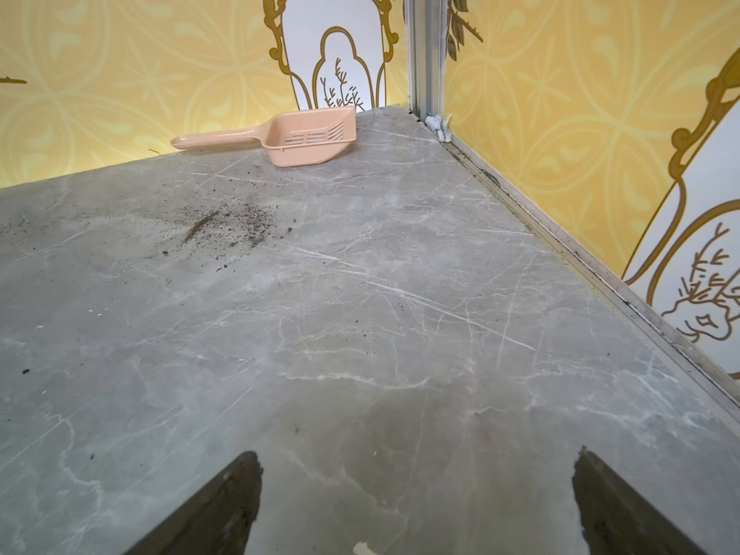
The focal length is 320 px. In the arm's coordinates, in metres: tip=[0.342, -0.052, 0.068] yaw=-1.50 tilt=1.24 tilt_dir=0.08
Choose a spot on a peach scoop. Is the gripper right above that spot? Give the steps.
Peach scoop: at (290, 136)
Going straight down, the gripper lands at: (418, 520)
Gap right in the image ≈ -0.141 m
Gap up in the image ≈ 0.338 m
Image right, in the arm's axes = (cos(yaw), sin(yaw)) = (cos(-1.50), sin(-1.50)) = (0.071, -0.997)
Image up, in the arm's axes = (-sin(yaw), cos(yaw)) = (0.997, 0.071)
Move = gap right * image right + gap up * image up = -0.141 * (0.071, -0.997) + 0.338 * (0.997, 0.071) = (0.327, 0.165) m
Goal = tip + move = (0.342, -0.052) + (0.327, 0.165) = (0.669, 0.113) m
Length of the move = sqrt(0.327^2 + 0.165^2) = 0.366 m
Lined up (within 0.02 m)? 0.366 >= 0.02, so no
